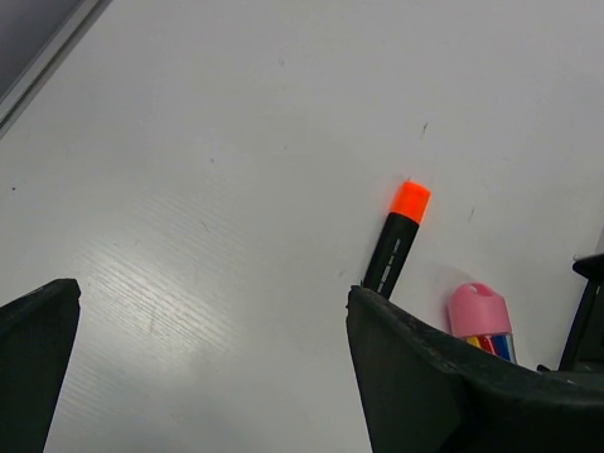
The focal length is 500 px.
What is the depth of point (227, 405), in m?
0.367
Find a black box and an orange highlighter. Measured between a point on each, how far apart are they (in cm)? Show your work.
Black box: pixel (603, 311), depth ≈ 39.0 cm
Orange highlighter: pixel (395, 241), depth ≈ 40.0 cm
Difference across the image ≈ 17.3 cm
Depth difference = 40.0 − 39.0 = 1.0 cm
Distance = √(difference across the image² + depth difference²) = √(17.3² + 1.0²) = 17.3 cm
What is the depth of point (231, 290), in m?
0.387
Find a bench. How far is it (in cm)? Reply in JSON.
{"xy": [243, 121], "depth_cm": 42.2}
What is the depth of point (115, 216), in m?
0.388
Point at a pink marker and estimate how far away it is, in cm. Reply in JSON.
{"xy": [483, 318], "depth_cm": 37.0}
